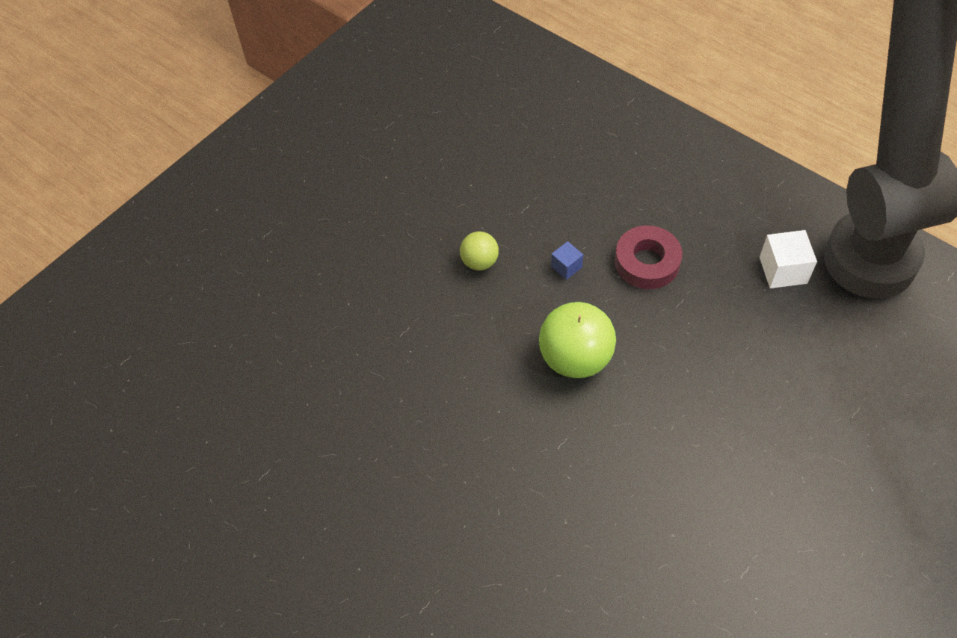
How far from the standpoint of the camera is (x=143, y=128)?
2.372 meters

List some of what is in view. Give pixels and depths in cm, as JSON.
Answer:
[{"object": "cube", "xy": [567, 260], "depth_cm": 104.5}]

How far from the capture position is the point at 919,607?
873 mm

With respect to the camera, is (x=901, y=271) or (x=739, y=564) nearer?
(x=739, y=564)

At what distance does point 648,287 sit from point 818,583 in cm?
33.0

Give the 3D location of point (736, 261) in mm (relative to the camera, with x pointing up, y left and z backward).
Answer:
(60, -268, -1066)

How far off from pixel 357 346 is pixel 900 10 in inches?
22.71

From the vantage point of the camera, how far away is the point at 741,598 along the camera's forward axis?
882mm

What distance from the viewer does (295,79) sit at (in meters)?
1.223

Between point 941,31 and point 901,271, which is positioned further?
point 901,271

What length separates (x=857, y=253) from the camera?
102.2 centimetres

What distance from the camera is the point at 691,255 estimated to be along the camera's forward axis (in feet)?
3.517

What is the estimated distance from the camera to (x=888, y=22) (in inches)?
97.62

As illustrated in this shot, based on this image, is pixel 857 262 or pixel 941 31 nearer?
pixel 941 31

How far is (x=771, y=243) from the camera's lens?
40.49 inches

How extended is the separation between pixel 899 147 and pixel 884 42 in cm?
171.8

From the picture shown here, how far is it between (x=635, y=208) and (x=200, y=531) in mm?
553

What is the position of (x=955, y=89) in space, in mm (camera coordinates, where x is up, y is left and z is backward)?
(528, -1095, -2358)
